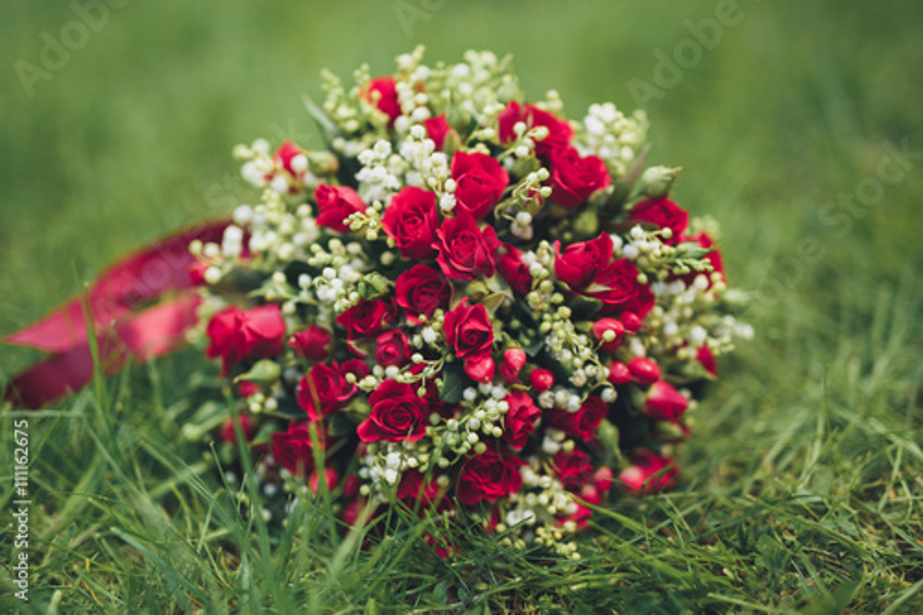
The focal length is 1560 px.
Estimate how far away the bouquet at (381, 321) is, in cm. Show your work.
Opposite edges: (9, 335), (749, 335)
True span ≈ 35.1 cm
Span in pixels = 749 - 9 = 740 px
Distance from the camera = focal length * true span / span in pixels = 1560 * 35.1 / 740 = 74.0 cm
